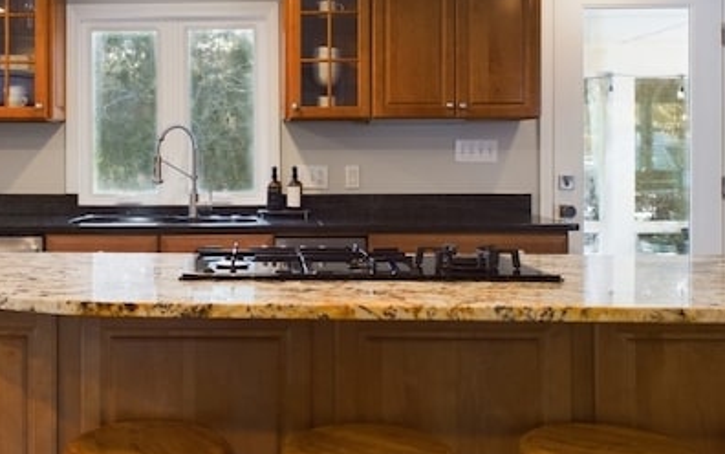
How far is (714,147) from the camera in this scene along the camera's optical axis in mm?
4486

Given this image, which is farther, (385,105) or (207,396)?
(385,105)

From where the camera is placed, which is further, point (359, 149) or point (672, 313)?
point (359, 149)

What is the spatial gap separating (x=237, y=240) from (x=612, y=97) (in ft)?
6.65

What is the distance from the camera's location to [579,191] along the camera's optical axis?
452 cm

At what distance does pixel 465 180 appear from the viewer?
181 inches

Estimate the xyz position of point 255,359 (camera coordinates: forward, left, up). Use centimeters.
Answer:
(200, 24, -30)

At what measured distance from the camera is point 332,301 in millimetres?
1673

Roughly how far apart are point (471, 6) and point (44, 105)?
2.10m

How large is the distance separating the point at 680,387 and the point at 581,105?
2753 millimetres

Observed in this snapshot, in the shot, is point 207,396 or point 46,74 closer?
point 207,396

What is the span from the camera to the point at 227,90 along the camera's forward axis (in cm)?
464

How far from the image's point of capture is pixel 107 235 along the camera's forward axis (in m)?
3.96

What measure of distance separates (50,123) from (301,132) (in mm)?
1290

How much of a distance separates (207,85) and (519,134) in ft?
5.32

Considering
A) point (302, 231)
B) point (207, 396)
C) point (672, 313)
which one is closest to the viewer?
point (672, 313)

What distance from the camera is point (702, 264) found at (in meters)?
2.40

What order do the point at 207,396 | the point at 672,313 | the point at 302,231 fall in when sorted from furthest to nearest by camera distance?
1. the point at 302,231
2. the point at 207,396
3. the point at 672,313

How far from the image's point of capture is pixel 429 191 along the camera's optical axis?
4.60 meters

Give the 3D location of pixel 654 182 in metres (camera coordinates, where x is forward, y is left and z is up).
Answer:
(4.52, -1.49, 0.23)

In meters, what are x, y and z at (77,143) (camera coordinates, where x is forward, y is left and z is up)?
(4.63, 1.47, 0.43)

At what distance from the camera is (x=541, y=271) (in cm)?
213

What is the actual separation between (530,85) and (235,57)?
1516mm
